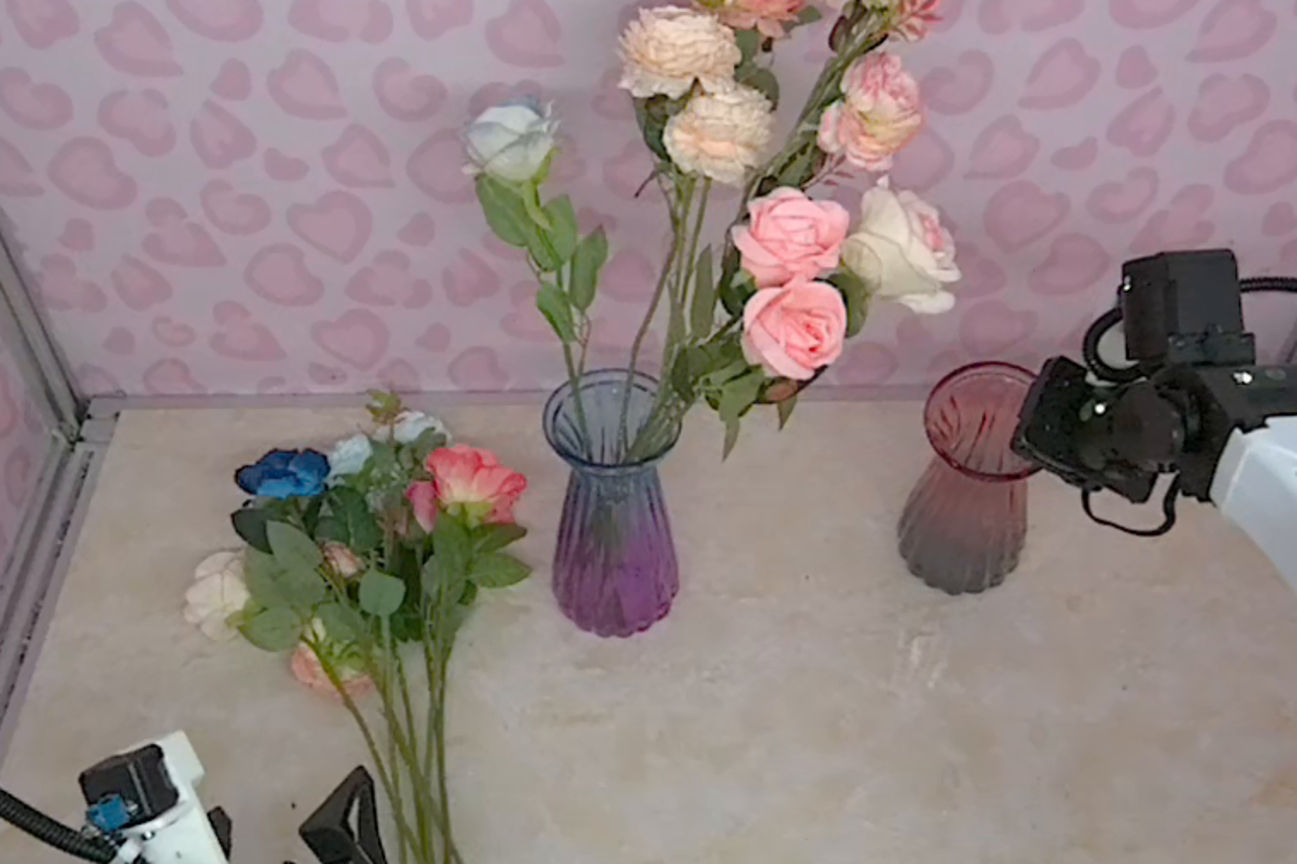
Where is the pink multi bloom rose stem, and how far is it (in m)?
(866, 108), 0.767 m
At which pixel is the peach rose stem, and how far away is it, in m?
(683, 74), 0.786 m
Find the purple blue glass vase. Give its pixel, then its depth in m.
(616, 426), 0.961 m
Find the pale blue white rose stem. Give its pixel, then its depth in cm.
(510, 149), 84.9 cm
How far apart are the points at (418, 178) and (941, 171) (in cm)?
44.4
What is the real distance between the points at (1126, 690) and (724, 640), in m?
0.32
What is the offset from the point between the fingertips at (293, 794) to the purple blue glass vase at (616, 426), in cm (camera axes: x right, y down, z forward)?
18.1, -22.0, 25.0
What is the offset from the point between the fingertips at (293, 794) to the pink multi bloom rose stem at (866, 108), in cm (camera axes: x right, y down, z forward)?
33.0, -39.9, 5.5
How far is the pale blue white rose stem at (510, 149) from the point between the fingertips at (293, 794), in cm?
43.5
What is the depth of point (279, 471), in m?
1.04
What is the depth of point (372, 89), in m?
1.02
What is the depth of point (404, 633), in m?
1.03
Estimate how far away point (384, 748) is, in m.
0.97
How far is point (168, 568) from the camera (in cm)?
112.4
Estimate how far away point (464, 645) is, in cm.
105.2
